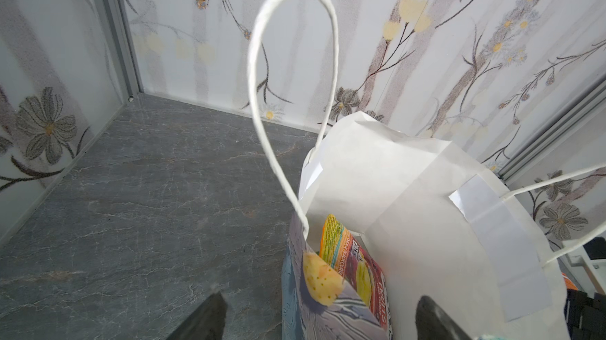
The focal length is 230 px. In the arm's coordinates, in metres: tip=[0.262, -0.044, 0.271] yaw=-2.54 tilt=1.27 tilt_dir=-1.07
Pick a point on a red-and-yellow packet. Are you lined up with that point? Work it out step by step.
Red-and-yellow packet: at (355, 266)
Where the gripper would land if lowered straight down: below the picture
Gap right in the picture ≈ 0.091 m
Gap up in the picture ≈ 0.088 m
Picture right, in the arm's axes = (cos(yaw), sin(yaw)) = (cos(-2.54), sin(-2.54)) = (-0.824, -0.566)
Picture up, in the arm's axes = (-sin(yaw), cos(yaw)) = (0.566, -0.824)
Move = gap right * picture right + gap up * picture up = 0.091 * (-0.824, -0.566) + 0.088 * (0.566, -0.824) = (-0.025, -0.124) m
Goal = tip + move = (0.262, -0.044) + (-0.025, -0.124) = (0.237, -0.168) m
Distance to move = sqrt((-0.025)^2 + (-0.124)^2) = 0.126 m
Lined up (within 0.02 m)? 0.126 >= 0.02, so no
